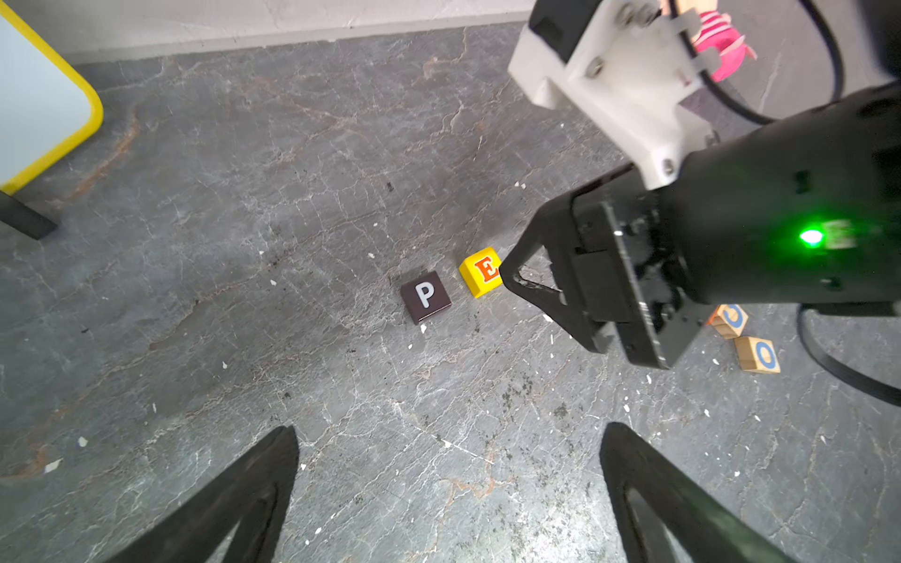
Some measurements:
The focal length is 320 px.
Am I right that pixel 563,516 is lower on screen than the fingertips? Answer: Yes.
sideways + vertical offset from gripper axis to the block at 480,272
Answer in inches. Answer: To center the block at 480,272 on the tool axis, the gripper moves 1.0 in to the right and 1.1 in down.
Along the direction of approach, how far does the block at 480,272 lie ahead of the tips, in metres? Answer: In the pointing direction, the distance still to close between the jaws and the block at 480,272 is 0.162 m.
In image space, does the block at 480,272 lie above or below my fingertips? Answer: The block at 480,272 appears above the fingertips in the photo.
